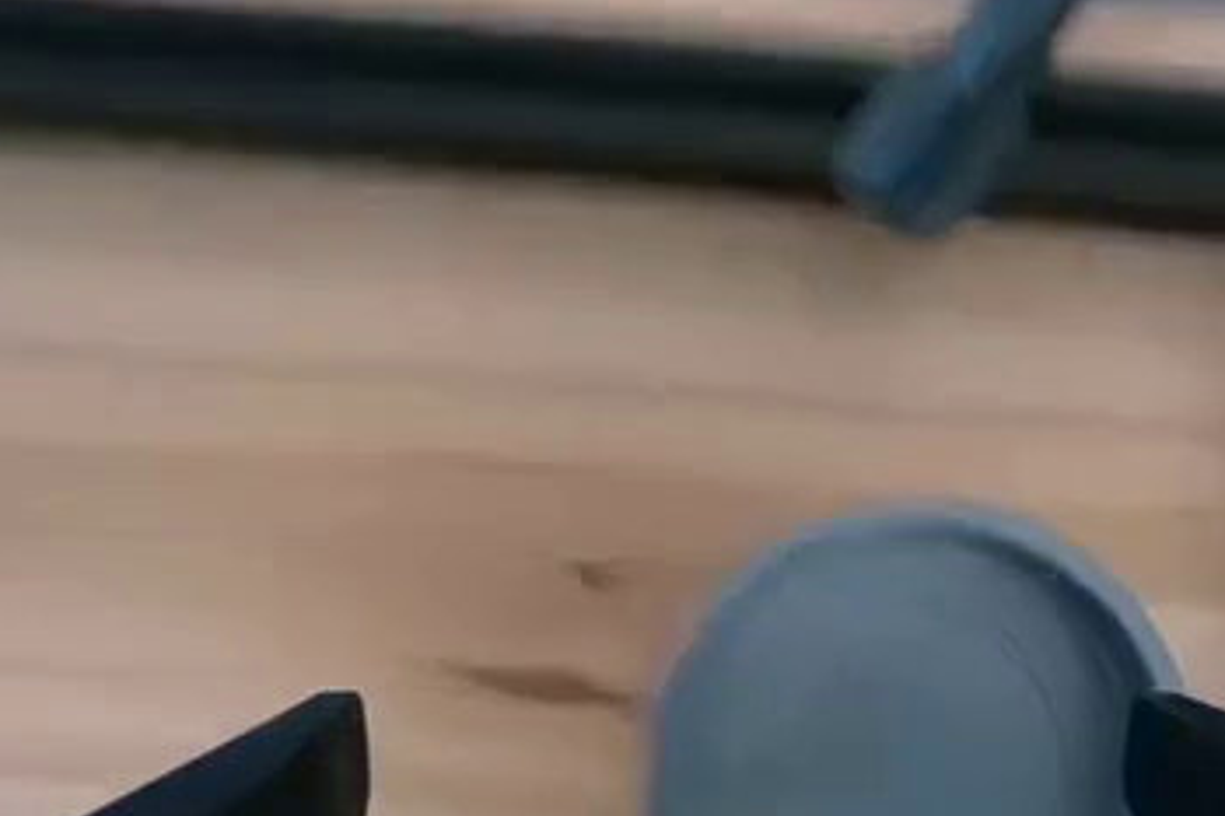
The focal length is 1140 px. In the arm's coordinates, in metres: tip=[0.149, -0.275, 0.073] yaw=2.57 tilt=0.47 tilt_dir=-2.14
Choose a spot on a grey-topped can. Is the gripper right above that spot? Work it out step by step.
Grey-topped can: at (908, 782)
Going straight down, the gripper lands at: (735, 717)
Error right in the image ~ 0.022 m
Error up in the image ~ -0.008 m
Image right, in the arm's axes = (cos(yaw), sin(yaw)) = (cos(2.57), sin(2.57)) = (-0.841, 0.541)
Image up, in the arm's axes = (-sin(yaw), cos(yaw)) = (-0.541, -0.841)
Move = error right * image right + error up * image up = 0.022 * (-0.841, 0.541) + (-0.008) * (-0.541, -0.841) = (-0.014, 0.019) m
New position = tip + move = (0.149, -0.275) + (-0.014, 0.019) = (0.135, -0.256) m
Length of the move = sqrt((-0.014)**2 + 0.019**2) = 0.024 m
Lined up (within 0.02 m)? 0.024 >= 0.02, so no
